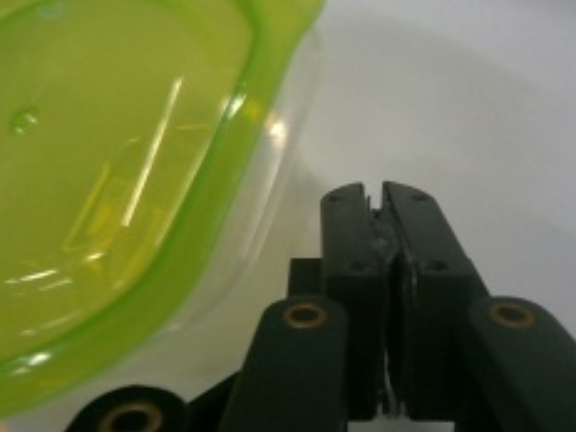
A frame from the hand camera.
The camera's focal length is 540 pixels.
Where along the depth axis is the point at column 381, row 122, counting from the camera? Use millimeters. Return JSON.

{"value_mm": 148}

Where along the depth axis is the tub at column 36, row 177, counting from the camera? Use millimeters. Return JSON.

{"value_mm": 179}

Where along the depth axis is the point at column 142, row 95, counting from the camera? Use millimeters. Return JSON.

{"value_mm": 178}

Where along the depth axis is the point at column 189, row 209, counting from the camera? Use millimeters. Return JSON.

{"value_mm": 150}

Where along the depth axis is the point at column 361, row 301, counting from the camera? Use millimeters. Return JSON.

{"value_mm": 78}

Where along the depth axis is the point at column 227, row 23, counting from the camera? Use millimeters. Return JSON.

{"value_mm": 177}

